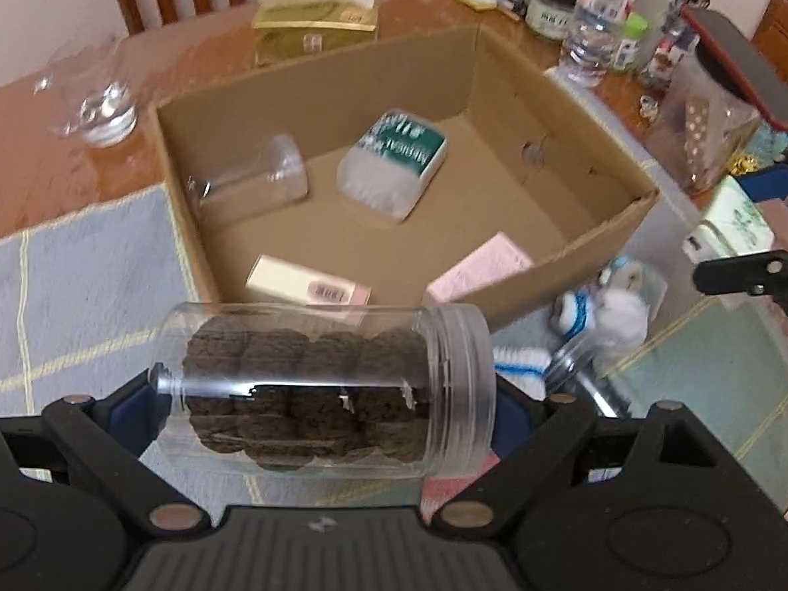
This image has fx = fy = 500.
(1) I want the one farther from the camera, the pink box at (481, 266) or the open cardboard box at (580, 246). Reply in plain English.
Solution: For the pink box at (481, 266) versus the open cardboard box at (580, 246), the deeper object is the pink box.
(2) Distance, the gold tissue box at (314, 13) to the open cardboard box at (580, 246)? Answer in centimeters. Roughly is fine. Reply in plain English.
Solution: The gold tissue box at (314, 13) and the open cardboard box at (580, 246) sit about 37 centimeters from each other.
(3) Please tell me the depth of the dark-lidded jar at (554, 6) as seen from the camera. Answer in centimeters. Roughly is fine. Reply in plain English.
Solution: The depth of the dark-lidded jar at (554, 6) is 51 centimeters.
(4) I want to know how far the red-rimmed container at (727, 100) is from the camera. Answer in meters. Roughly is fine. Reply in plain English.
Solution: The camera is separated from the red-rimmed container at (727, 100) by 0.33 meters.
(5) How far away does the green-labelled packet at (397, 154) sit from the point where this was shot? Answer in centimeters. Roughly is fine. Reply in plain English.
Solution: The green-labelled packet at (397, 154) lies at roughly 38 centimeters from the camera.
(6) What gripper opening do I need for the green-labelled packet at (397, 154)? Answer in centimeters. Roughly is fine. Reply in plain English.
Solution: The width across the green-labelled packet at (397, 154) works out to 7 centimeters.
